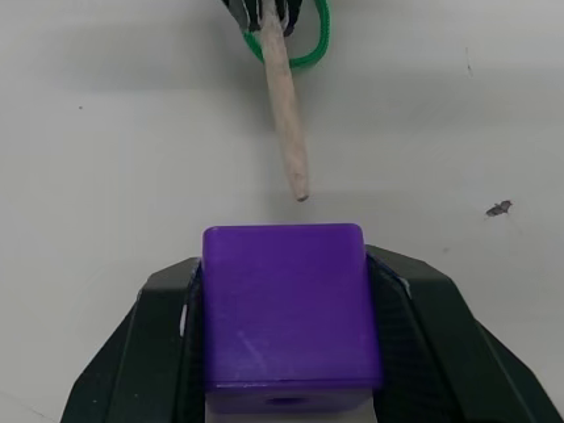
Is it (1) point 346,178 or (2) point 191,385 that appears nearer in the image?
(2) point 191,385

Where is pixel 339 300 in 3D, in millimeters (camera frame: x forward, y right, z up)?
(83, 9, -14)

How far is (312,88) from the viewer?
0.450 feet

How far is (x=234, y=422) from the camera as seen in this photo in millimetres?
94

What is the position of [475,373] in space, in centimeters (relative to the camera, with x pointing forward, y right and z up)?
(6.5, 2.4, -2.0)

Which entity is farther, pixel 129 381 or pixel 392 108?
pixel 392 108

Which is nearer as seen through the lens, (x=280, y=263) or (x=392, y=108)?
(x=280, y=263)

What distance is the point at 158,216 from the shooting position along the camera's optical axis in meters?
0.115

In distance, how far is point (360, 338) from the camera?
8.0 cm

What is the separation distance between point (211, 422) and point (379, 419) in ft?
0.102

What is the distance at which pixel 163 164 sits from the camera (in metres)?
0.122

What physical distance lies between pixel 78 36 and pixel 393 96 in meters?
0.088

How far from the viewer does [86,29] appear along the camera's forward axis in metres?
0.143

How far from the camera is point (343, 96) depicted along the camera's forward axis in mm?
137

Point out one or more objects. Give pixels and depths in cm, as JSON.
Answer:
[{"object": "purple block", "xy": [289, 304], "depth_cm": 8.2}]

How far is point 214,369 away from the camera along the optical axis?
0.077 meters

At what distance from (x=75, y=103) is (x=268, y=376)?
0.299ft
